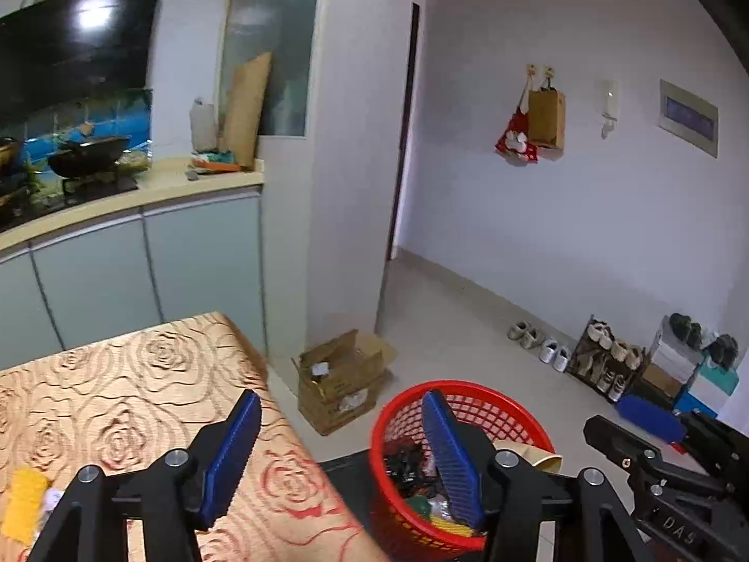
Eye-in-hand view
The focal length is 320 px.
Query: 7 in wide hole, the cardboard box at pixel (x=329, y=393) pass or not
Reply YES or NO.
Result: NO.
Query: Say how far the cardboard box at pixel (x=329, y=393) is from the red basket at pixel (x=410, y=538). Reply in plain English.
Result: The cardboard box at pixel (x=329, y=393) and the red basket at pixel (x=410, y=538) sit about 28.1 in from each other.
